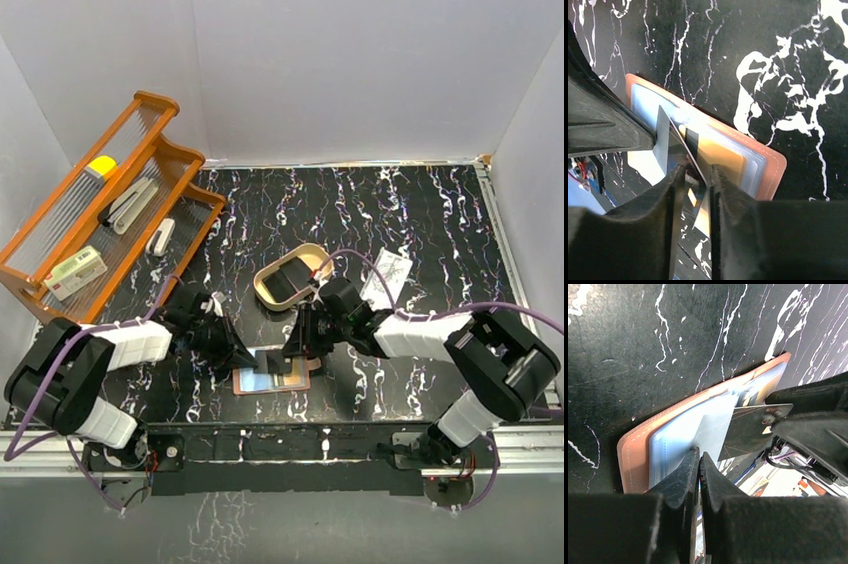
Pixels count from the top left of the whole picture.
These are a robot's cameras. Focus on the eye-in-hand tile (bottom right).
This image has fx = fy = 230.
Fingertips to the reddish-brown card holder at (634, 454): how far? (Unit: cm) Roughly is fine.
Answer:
approx 5 centimetres
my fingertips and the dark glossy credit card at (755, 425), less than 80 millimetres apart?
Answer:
yep
